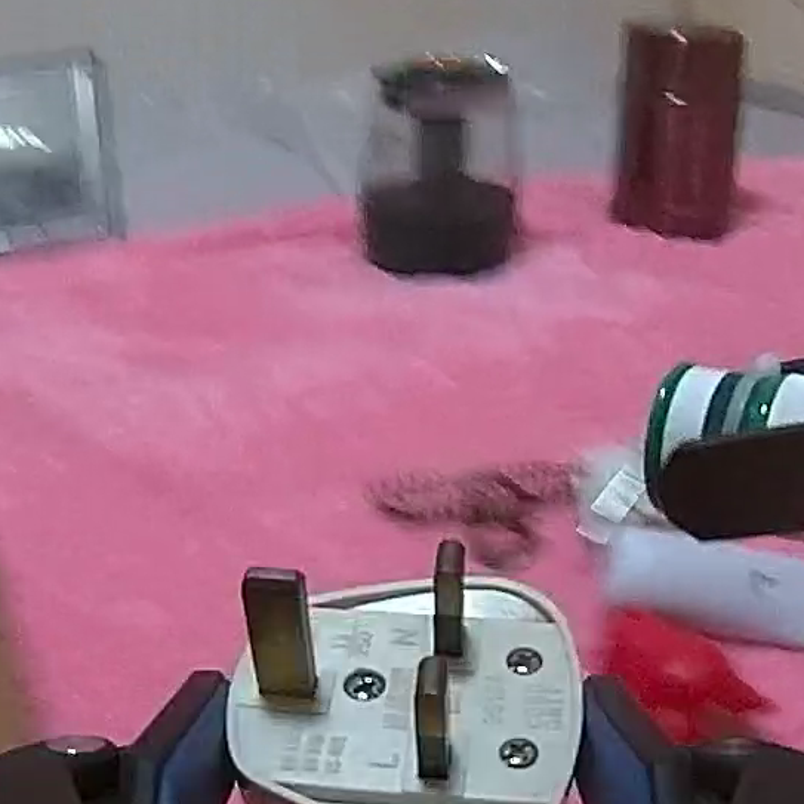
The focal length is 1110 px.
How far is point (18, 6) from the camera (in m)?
1.327
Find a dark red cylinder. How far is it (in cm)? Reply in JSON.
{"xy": [678, 128], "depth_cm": 90.3}
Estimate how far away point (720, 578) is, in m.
0.439
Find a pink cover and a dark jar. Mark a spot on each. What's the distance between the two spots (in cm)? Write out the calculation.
Pink cover: at (202, 394), depth ≈ 64.0 cm
Dark jar: at (439, 165), depth ≈ 82.0 cm
Difference across the image ≈ 22.9 cm
Depth difference = 82.0 - 64.0 = 18.0 cm
Straight-line distance = √(difference across the image² + depth difference²) = √(22.9² + 18.0²) = 29.1 cm
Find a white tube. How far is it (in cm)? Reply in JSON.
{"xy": [749, 594], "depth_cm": 43.9}
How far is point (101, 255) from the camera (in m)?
0.845
